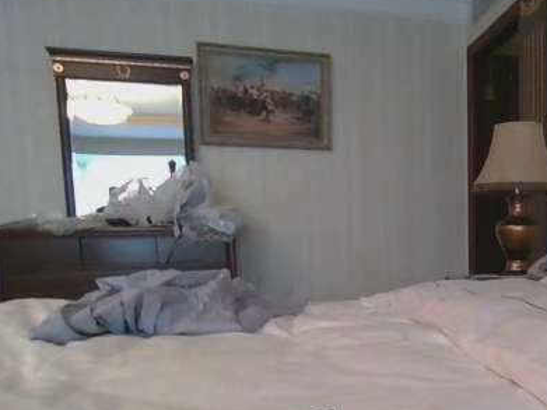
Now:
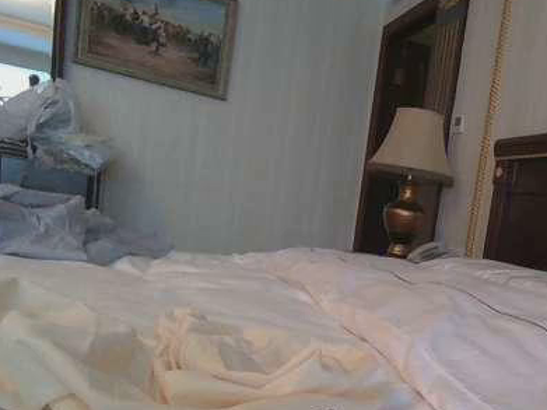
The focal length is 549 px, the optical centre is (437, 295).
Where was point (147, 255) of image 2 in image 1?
[288, 313]
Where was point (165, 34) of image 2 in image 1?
[272, 101]
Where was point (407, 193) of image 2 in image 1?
[517, 208]
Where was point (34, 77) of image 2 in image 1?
[172, 162]
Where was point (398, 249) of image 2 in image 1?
[516, 265]
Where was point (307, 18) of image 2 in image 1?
[394, 57]
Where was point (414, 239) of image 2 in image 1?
[531, 253]
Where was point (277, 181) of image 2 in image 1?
[388, 216]
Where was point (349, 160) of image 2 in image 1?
[452, 184]
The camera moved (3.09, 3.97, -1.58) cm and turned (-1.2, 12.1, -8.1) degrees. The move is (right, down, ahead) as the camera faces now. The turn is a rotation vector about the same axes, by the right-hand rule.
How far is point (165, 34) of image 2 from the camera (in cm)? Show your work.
In image 1: (272, 101)
Lens distortion: small
Corrected for the turn = (272, 101) rotated by (1.2, -12.1, 8.1) degrees = (167, 38)
Shift in y = 38 - 34 = 4 px, too small to triangulate
Depth ~ 314.3 cm
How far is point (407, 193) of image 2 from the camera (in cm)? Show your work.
In image 1: (517, 208)
Lens distortion: small
Corrected for the turn = (517, 208) rotated by (1.2, -12.1, 8.1) degrees = (413, 201)
Shift in y = 201 - 193 = 8 px, too small to triangulate
Depth ~ 265.1 cm
